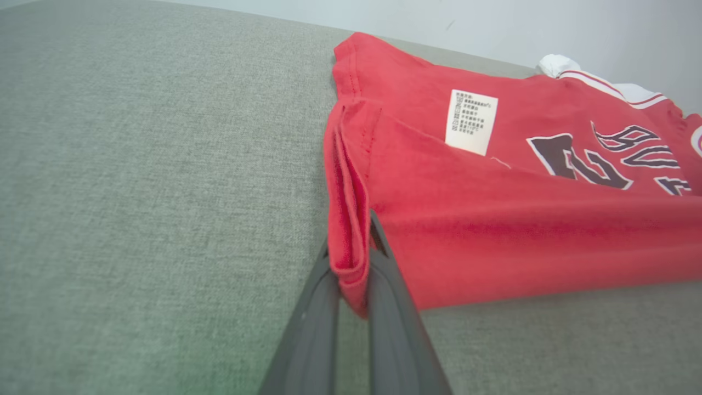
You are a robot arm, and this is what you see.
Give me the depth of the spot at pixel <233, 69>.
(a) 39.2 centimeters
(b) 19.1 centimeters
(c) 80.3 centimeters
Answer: (b)
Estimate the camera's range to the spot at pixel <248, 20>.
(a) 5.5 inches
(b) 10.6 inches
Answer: (b)
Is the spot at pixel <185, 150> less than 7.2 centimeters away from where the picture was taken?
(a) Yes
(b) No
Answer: (b)
